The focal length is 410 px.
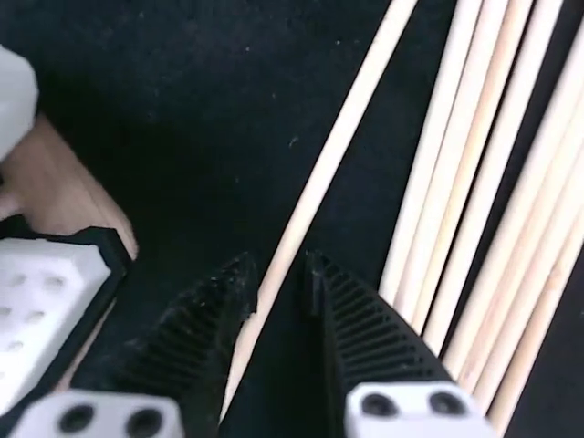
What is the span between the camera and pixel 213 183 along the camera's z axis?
121mm

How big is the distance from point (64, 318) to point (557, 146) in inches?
5.43

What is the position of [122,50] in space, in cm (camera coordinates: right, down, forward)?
(-4.6, -4.5, 11.6)

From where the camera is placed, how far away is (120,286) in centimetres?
12.7

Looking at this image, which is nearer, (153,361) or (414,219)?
(153,361)

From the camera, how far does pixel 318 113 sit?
0.379 ft

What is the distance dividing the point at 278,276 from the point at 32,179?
0.259ft

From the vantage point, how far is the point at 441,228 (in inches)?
4.63

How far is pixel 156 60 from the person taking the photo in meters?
0.116

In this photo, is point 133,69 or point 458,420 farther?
point 133,69

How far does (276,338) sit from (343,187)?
0.051m

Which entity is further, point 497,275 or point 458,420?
point 497,275

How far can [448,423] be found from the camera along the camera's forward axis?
0.072 metres

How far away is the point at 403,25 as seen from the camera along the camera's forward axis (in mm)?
110

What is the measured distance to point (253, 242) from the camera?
4.85 inches

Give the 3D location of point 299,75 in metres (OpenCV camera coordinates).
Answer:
(0.004, -0.038, 0.114)

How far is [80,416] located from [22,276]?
5.1 cm

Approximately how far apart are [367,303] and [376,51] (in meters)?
0.067

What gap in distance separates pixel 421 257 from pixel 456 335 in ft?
0.089

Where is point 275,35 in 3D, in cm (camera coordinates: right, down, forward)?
(-0.3, -4.8, 11.3)

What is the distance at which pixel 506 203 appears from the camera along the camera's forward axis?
11.7cm
